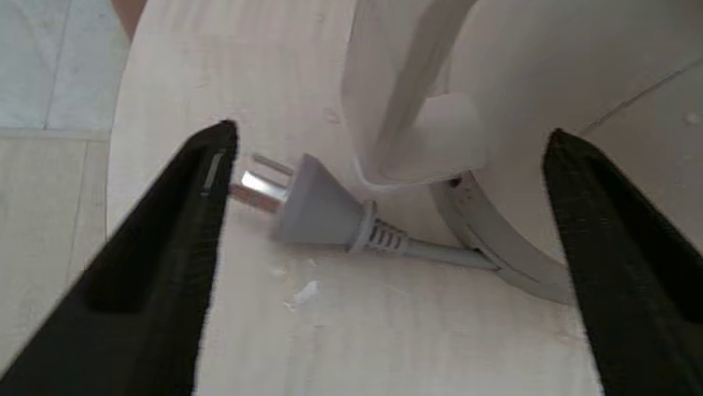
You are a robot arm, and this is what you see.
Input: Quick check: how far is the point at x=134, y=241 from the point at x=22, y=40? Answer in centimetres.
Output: about 121.2 cm
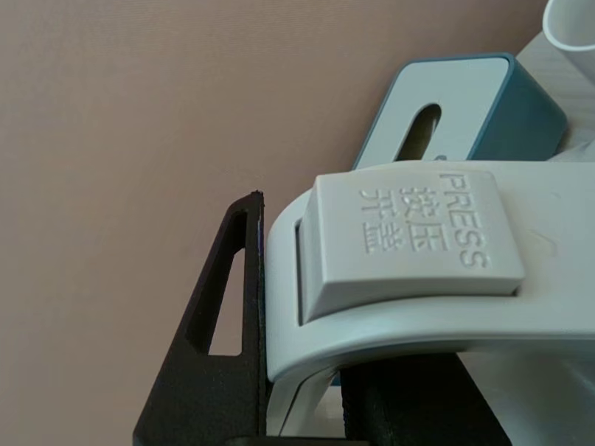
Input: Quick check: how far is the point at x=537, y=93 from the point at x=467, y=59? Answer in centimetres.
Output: about 6.2 cm
